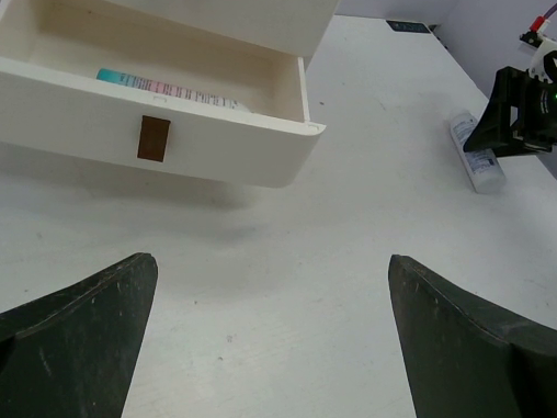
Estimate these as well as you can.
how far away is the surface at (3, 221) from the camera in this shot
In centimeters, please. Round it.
The surface at (3, 221) sits about 38 centimeters away.
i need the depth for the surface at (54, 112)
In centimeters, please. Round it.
Approximately 31 centimeters.
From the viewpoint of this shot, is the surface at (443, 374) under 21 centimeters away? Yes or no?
Yes
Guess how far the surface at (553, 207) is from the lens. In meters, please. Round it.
Roughly 0.68 meters.
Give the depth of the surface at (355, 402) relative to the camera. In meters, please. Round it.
I'd estimate 0.39 meters.
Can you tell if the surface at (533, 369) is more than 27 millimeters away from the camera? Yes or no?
Yes
